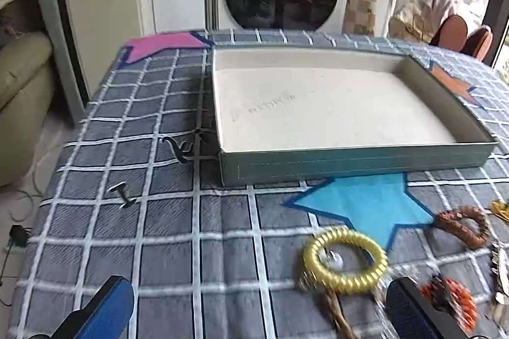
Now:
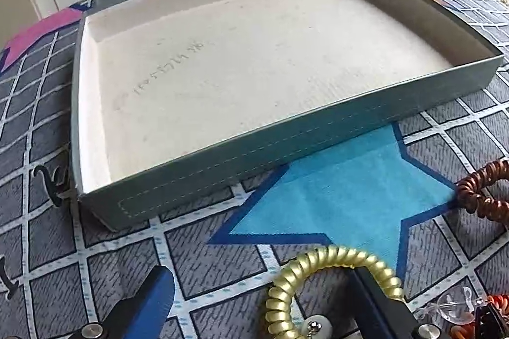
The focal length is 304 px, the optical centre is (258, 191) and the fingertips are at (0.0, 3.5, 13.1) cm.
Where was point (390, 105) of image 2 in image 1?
[402, 158]
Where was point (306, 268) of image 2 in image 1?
[335, 236]
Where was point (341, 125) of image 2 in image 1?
[370, 162]
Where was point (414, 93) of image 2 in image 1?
[421, 155]
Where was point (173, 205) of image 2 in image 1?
[263, 182]
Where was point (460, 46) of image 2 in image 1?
[468, 133]
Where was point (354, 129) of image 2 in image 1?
[377, 168]
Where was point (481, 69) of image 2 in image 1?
[475, 150]
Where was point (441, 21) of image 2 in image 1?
[460, 114]
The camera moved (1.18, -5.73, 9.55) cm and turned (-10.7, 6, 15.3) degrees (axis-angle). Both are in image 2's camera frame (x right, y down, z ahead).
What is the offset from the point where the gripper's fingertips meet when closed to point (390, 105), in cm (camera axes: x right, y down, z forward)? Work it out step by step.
Match in image 1: (402, 158)
Lens distortion: too large to triangulate
Depth by eye ~ 14.7 cm
Right of the camera ~ 7.0 cm
Down from the camera ~ -4.6 cm
From the fingertips = (right, down, depth) - fingertips = (7.0, -4.6, 14.7) - (0.0, 3.5, 13.1) = (7.0, -8.1, 1.6) cm
If I closed now, would that point be between the fingertips? no
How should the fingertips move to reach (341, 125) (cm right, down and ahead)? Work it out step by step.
Match in image 1: (370, 162)
Lens distortion: small
With the camera's turn undone = (370, 162) rotated by (10.7, -6, -15.3) degrees = (320, 80)
Shift in y = 80 - 125 = -45 px
Pixels from centre = 80 - 191 = -111 px
Depth = (focal length * move down - pixels from centre * move ahead) / shift = (304 * (-5.73) - (-111) * 9.55) / (-45) = (-1741.92 - (-1060.05)) / (-45) = -681.87 / (-45) = 15.2 cm
Right of the camera ~ 4.3 cm
Down from the camera ~ -3.4 cm
From the fingertips = (right, down, depth) - fingertips = (4.3, -3.4, 15.2) - (0.0, 3.5, 13.1) = (4.3, -6.9, 2.1) cm
If I closed now, would that point be between the fingertips? no
